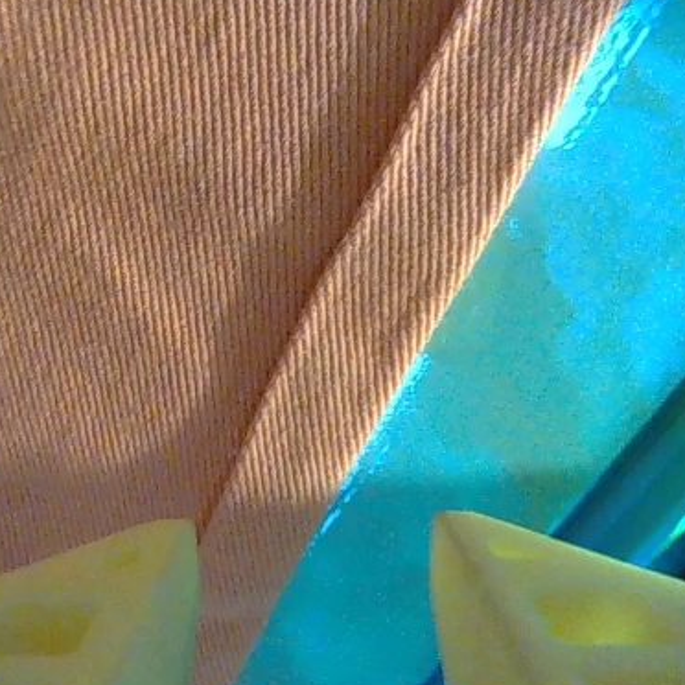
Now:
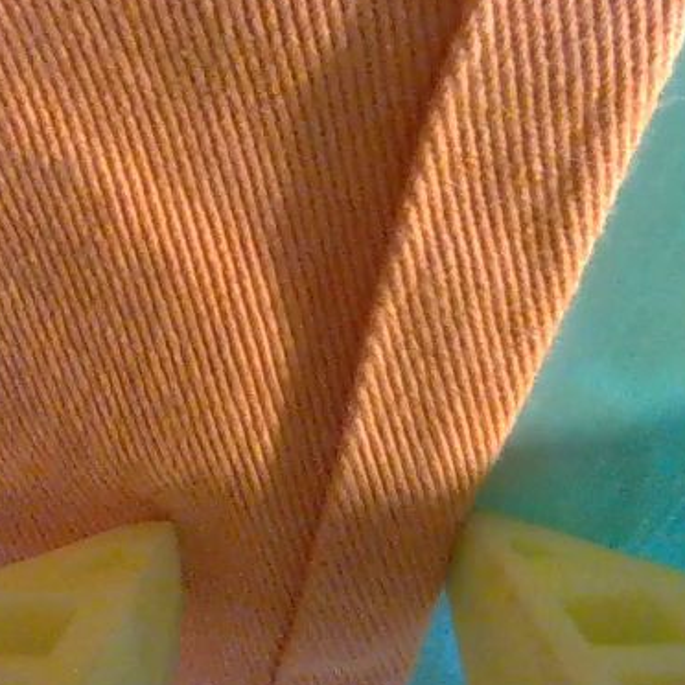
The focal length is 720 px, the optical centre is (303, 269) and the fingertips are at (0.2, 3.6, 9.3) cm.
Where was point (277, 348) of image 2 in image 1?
[207, 387]
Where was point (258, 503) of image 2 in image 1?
[177, 482]
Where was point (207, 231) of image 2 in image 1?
[175, 311]
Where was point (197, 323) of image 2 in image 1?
[158, 364]
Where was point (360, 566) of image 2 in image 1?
[240, 540]
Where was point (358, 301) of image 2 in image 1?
[265, 368]
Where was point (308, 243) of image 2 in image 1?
[238, 329]
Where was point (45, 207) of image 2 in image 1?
[71, 280]
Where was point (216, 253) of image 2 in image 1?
[178, 325]
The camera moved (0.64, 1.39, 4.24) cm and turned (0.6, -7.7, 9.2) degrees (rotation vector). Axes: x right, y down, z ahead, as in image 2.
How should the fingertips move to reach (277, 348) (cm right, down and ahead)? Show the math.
In image 1: (207, 387)
Lens distortion: small
Without the rotation = (207, 387) rotated by (-0.6, 7.7, -9.2) degrees = (324, 400)
Disparity in y = 400 - 348 = 52 px
Pixels from centre = 400 - 269 = 131 px
Depth = (focal length * move down - pixels from centre * move ahead) / disparity = (720 * 1.39 - 131 * 4.24) / 52 = (1000.8 - 555.44) / 52 = 445.36 / 52 = 8.6 cm
Right of the camera = (x - centre x) * depth / focal length = (277 - 303) * 8.6 / 720 = -0.3 cm
Down from the camera = (y - centre y) * depth / focal length = (348 - 269) * 8.6 / 720 = 0.9 cm
From the fingertips = (right, down, depth) - fingertips = (-0.3, 0.9, 8.6) - (0.2, 3.6, 9.3) = (-0.5, -2.7, -0.7) cm
Would the fingertips close on that exact spot? no
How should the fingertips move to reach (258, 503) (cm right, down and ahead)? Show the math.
In image 1: (177, 482)
Lens distortion: small
Without the rotation = (177, 482) rotated by (-0.6, 7.7, -9.2) degrees = (310, 497)
Disparity in x = 310 - 258 = 52 px
Pixels from centre = 310 - 303 = 7 px
Depth = (focal length * move right - pixels from centre * move ahead) / disparity = (720 * 0.64 - 7 * 4.24) / 52 = (460.8 - 29.68) / 52 = 431.12 / 52 = 8.3 cm
Right of the camera = (x - centre x) * depth / focal length = (258 - 303) * 8.3 / 720 = -0.5 cm
Down from the camera = (y - centre y) * depth / focal length = (503 - 269) * 8.3 / 720 = 2.7 cm
From the fingertips = (right, down, depth) - fingertips = (-0.5, 2.7, 8.3) - (0.2, 3.6, 9.3) = (-0.7, -0.9, -1.0) cm
Would the fingertips close on that exact spot? maybe
